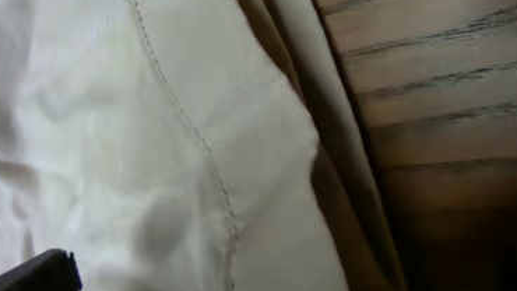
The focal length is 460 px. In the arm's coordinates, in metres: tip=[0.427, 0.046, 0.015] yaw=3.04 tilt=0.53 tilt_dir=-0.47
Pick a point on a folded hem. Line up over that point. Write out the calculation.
Folded hem: at (341, 195)
Where the gripper would land: (328, 230)
Error right in the image ≈ 0.002 m
Error up in the image ≈ 0.008 m
Image right, in the arm's axes = (cos(yaw), sin(yaw)) = (cos(3.04), sin(3.04)) = (-0.995, 0.101)
Image up, in the arm's axes = (-sin(yaw), cos(yaw)) = (-0.101, -0.995)
Move = error right × image right + error up × image up = 0.002 × (-0.995, 0.101) + 0.008 × (-0.101, -0.995) = (-0.003, -0.008) m
Target = tip + move = (0.427, 0.046) + (-0.003, -0.008) = (0.424, 0.038) m
Length of the move = √((-0.003)² + (-0.008)²) = 0.009 m
Already lined up (within 0.02 m)? 0.009 < 0.02, so yes
